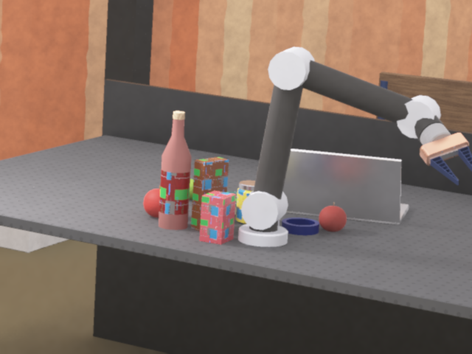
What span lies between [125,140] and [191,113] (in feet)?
0.824

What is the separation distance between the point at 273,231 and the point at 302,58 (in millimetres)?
450

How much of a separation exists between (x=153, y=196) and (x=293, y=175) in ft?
1.279

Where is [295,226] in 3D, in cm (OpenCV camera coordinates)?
(15.3, 12.9, 452.4)

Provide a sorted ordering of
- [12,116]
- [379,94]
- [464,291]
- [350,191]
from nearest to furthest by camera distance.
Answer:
[464,291]
[379,94]
[350,191]
[12,116]

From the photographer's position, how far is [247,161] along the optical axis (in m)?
5.443

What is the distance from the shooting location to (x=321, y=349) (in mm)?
5460

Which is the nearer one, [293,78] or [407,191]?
[293,78]

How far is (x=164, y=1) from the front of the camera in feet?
25.699

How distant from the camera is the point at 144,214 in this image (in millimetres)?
4655

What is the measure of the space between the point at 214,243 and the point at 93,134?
3513mm

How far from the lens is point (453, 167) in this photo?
5152 mm

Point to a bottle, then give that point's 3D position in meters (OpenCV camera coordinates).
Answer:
[175, 178], at (-0.154, 0.005, 4.474)

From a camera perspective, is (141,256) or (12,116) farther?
(12,116)

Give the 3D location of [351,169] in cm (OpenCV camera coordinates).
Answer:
(30.6, -2.1, 463.5)

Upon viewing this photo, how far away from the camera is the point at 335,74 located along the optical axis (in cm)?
432.8

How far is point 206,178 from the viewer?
4.474 metres

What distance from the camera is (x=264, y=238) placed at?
4.364m
